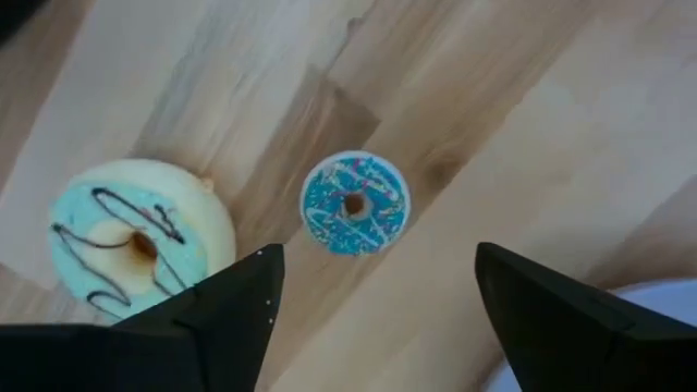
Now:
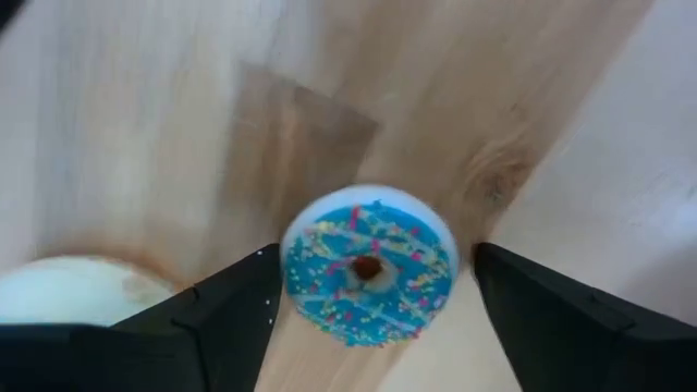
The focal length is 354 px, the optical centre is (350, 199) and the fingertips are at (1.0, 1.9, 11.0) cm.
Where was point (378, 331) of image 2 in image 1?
[355, 242]
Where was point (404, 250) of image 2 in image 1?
[381, 188]
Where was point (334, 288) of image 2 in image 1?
[334, 209]
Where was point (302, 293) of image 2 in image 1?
[314, 207]
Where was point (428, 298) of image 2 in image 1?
[389, 224]
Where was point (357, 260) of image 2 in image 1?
[349, 198]
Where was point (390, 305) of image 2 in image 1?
[365, 226]
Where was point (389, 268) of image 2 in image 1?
[368, 204]
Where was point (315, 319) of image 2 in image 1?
[318, 226]
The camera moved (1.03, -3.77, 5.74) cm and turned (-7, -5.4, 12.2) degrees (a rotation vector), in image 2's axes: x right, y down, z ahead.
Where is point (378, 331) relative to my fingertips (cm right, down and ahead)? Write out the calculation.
Same point in image 1: (355, 242)
Lens distortion: small
Corrected for the turn = (355, 242) rotated by (7, 5.4, -12.2) degrees = (393, 193)
Shift in y = 193 - 331 = -138 px
Pixels from centre = 193 - 199 = -6 px
Depth = (focal length * move down - pixels from centre * move ahead) / shift = (354 * (-3.77) - (-6) * 5.74) / (-138) = (-1334.58 - (-34.44)) / (-138) = -1300.14 / (-138) = 9.4 cm
Right of the camera = (x - centre x) * depth / focal length = (378 - 350) * 9.4 / 354 = 0.7 cm
Down from the camera = (y - centre y) * depth / focal length = (331 - 199) * 9.4 / 354 = 3.5 cm
Offset = (right, down, depth) - fingertips = (0.7, 3.5, 9.4) - (1.0, 1.9, 11.0) = (-0.3, 1.6, -1.6) cm
Would closing now pinch that exact spot? maybe
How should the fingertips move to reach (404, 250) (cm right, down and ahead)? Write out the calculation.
Same point in image 1: (381, 188)
Lens distortion: small
Corrected for the turn = (381, 188) rotated by (7, 5.4, -12.2) degrees = (408, 134)
Shift in y = 134 - 250 = -116 px
Pixels from centre = 134 - 199 = -65 px
Depth = (focal length * move down - pixels from centre * move ahead) / shift = (354 * (-3.77) - (-65) * 5.74) / (-116) = (-1334.58 - (-373.1)) / (-116) = -961.48 / (-116) = 8.3 cm
Right of the camera = (x - centre x) * depth / focal length = (404 - 350) * 8.3 / 354 = 1.3 cm
Down from the camera = (y - centre y) * depth / focal length = (250 - 199) * 8.3 / 354 = 1.2 cm
Offset = (right, down, depth) - fingertips = (1.3, 1.2, 8.3) - (1.0, 1.9, 11.0) = (0.3, -0.7, -2.7) cm
Would closing now pinch that exact spot? maybe
